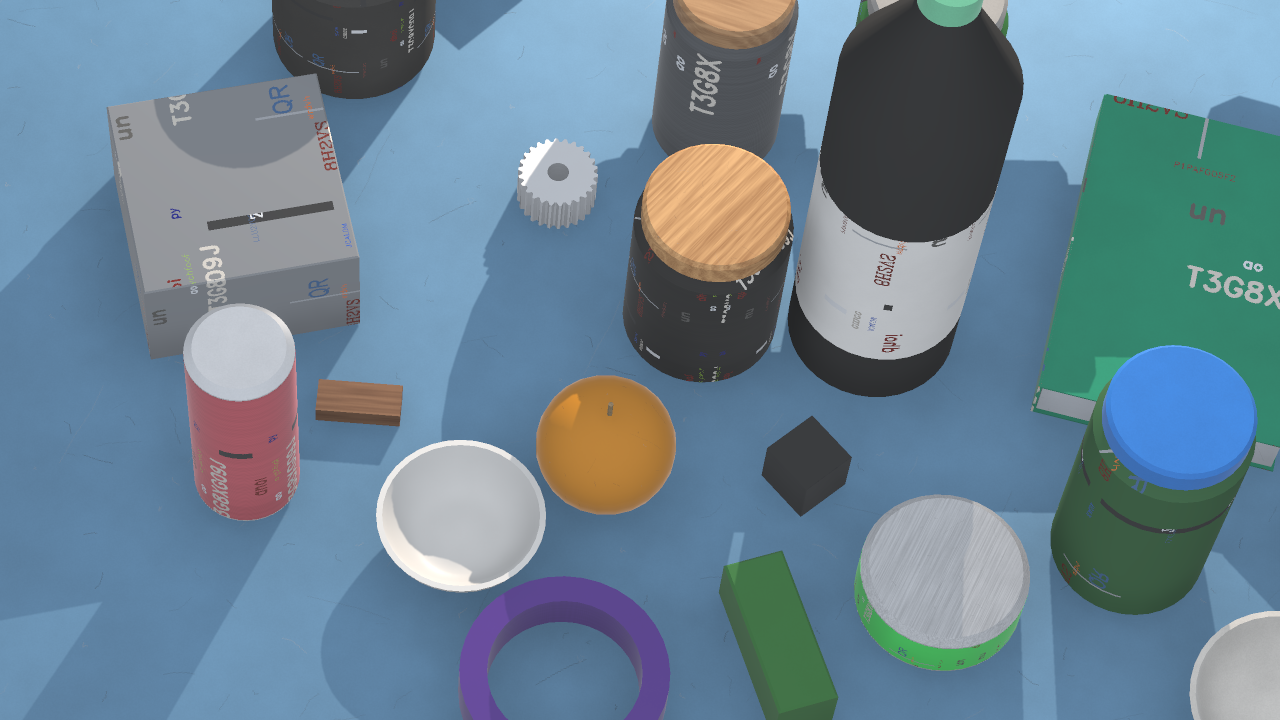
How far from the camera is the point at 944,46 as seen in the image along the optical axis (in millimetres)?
1639

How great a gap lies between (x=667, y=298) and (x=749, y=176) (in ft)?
0.24

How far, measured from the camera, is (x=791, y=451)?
5.965 ft

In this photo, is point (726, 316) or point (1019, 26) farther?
point (1019, 26)

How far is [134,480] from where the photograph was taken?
182.0 centimetres

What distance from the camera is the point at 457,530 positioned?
71.40 inches

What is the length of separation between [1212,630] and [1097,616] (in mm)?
59

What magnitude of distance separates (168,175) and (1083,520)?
1.616 feet

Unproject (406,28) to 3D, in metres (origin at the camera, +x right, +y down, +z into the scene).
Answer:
(-0.123, -0.174, 1.895)

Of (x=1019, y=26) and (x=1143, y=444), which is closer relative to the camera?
(x=1143, y=444)

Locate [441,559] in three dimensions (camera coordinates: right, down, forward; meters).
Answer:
(-0.099, 0.100, 1.805)

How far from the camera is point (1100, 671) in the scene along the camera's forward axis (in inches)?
70.98

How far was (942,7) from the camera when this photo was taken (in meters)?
1.62

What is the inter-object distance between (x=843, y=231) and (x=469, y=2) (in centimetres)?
32.4

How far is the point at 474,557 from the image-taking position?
5.928 feet

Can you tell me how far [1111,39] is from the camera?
6.538 ft
